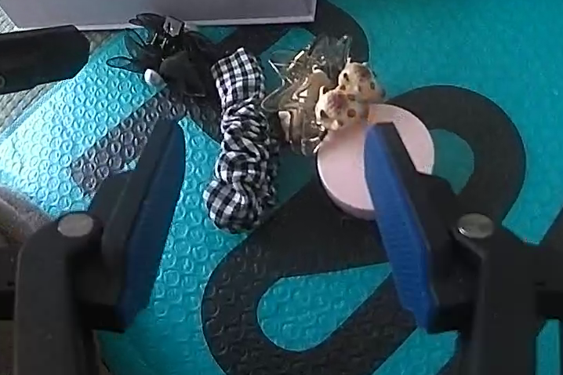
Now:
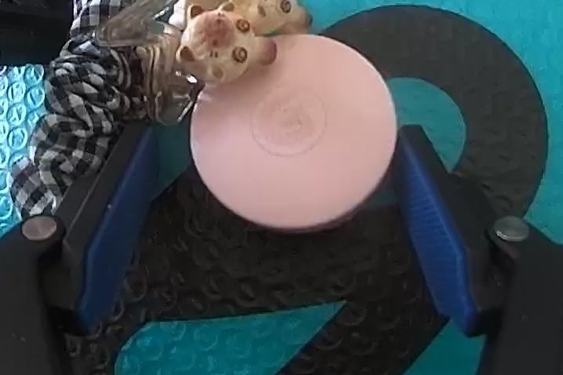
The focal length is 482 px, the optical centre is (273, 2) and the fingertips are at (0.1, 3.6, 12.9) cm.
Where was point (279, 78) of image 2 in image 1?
[368, 127]
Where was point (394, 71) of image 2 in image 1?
[433, 125]
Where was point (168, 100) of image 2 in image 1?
[303, 140]
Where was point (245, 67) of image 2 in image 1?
[353, 120]
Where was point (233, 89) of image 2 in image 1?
[344, 133]
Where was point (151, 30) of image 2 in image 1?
[292, 101]
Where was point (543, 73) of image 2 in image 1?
[524, 126]
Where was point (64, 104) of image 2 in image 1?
[239, 144]
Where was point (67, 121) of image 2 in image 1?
[242, 154]
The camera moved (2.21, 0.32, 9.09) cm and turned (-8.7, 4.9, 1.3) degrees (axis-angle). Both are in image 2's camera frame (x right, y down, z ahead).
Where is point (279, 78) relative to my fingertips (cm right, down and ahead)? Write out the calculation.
In image 1: (368, 127)
Lens distortion: too large to triangulate
Depth by eye ≈ 11.4 cm
Right of the camera = (x - centre x) × depth / focal length = (279 - 273) × 11.4 / 482 = 0.1 cm
Down from the camera = (y - centre y) × depth / focal length = (78 - 2) × 11.4 / 482 = 1.8 cm
From the fingertips = (right, down, depth) - fingertips = (0.1, 1.8, 11.4) - (0.1, 3.6, 12.9) = (0.0, -1.8, -1.5) cm
If I closed now, would that point be between the fingertips? no
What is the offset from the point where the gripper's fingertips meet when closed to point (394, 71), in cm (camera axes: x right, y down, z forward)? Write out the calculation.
In image 1: (433, 125)
Lens distortion: too large to triangulate
Depth by eye ≈ 13.4 cm
Right of the camera ≈ 3.5 cm
Down from the camera ≈ 2.0 cm
From the fingertips = (right, down, depth) - fingertips = (3.5, 2.0, 13.4) - (0.1, 3.6, 12.9) = (3.4, -1.6, 0.5) cm
If I closed now, would that point be between the fingertips? maybe
